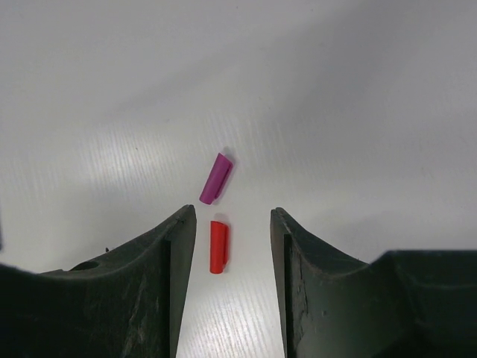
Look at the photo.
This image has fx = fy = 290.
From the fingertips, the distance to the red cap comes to 10 cm.
